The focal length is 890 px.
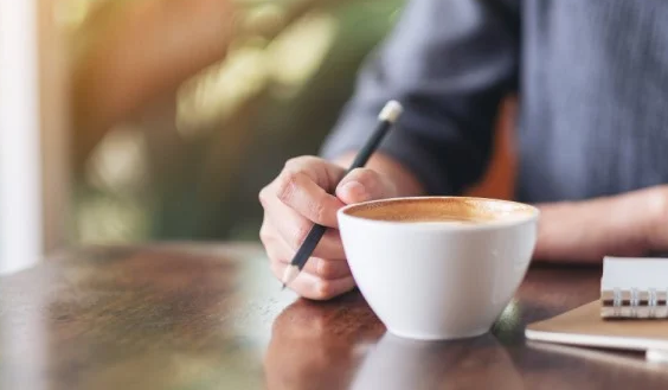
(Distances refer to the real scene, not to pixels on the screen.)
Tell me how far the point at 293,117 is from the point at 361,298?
1.43 meters

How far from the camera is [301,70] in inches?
85.3

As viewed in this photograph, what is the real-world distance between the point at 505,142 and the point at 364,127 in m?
1.01

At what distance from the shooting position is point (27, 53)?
221cm

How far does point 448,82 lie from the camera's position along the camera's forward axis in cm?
131

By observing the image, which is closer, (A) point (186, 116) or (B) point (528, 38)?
(B) point (528, 38)

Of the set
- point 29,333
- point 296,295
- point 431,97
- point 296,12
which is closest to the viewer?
point 29,333

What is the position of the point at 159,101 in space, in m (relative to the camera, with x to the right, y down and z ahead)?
(-0.44, -0.23, 2.24)

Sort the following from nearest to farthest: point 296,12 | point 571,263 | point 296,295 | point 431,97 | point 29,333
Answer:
1. point 29,333
2. point 296,295
3. point 571,263
4. point 431,97
5. point 296,12

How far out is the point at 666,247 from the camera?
3.18 ft

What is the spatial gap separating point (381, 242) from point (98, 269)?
43cm

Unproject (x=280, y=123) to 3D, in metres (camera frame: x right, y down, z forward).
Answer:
(-0.13, -0.17, 2.18)

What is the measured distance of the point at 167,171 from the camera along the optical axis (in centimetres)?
226

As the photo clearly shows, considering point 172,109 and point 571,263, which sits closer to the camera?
point 571,263

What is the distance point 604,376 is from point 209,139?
1742 mm

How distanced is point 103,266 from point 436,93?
566 mm

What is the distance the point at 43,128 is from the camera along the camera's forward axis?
7.37 ft

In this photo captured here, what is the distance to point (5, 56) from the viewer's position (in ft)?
7.19

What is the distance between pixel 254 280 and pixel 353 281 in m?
0.13

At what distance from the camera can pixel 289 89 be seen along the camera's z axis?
2.17 metres

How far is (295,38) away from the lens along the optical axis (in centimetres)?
217

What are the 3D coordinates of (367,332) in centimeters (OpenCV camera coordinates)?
(3, 10, 66)

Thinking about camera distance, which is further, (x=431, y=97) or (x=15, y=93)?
(x=15, y=93)
